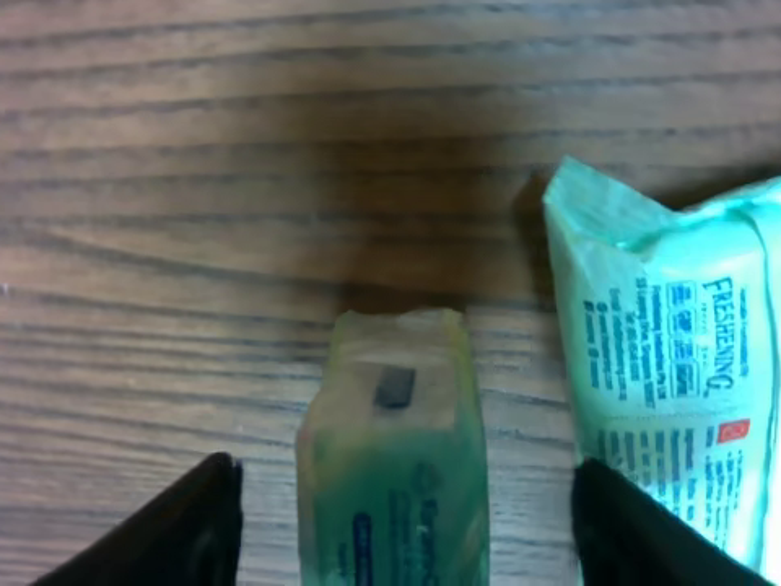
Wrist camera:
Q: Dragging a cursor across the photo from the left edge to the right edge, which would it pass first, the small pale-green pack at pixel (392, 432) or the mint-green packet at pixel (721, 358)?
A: The small pale-green pack.
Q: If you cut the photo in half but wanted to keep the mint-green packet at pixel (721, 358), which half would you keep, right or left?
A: Right.
